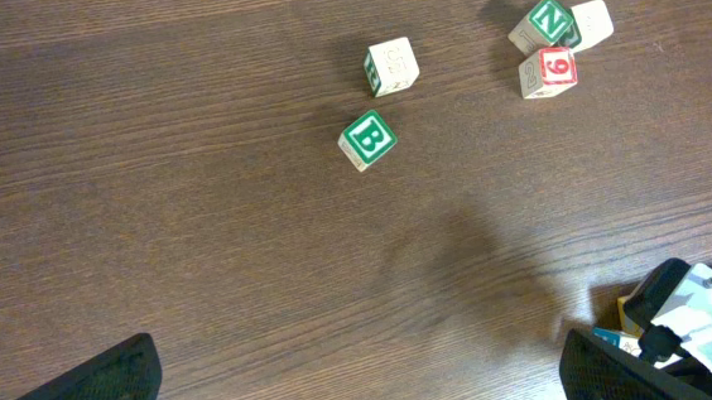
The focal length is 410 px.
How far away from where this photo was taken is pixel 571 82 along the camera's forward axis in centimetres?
31.7

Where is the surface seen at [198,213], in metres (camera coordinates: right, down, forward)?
(-0.115, 0.010, 0.301)

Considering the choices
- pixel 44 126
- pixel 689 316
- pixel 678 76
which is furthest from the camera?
pixel 678 76

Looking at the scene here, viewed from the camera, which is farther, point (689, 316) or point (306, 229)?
point (306, 229)

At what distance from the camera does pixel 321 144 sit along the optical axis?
318mm

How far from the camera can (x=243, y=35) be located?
319mm

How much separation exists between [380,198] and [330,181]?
4.1 centimetres

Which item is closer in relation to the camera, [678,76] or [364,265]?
[364,265]

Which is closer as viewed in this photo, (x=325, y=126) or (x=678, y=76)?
(x=325, y=126)

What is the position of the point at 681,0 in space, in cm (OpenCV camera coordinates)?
(30.4, -18.6, 37.8)

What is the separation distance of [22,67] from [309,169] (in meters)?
0.22

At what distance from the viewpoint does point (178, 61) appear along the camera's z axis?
0.31m

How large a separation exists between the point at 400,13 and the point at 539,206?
0.645 ft

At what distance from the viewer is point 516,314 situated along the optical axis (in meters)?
0.33

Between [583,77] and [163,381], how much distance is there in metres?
0.41

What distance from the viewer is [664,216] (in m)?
0.35

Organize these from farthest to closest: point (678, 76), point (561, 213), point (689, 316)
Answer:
point (678, 76) > point (561, 213) > point (689, 316)

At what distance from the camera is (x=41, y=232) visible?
28.5cm

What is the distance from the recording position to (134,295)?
0.29m

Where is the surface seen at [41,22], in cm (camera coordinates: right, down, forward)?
(-22.8, -12.9, 30.0)

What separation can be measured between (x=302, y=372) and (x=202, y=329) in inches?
3.08

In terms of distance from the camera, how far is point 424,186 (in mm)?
326

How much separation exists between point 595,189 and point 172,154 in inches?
13.50
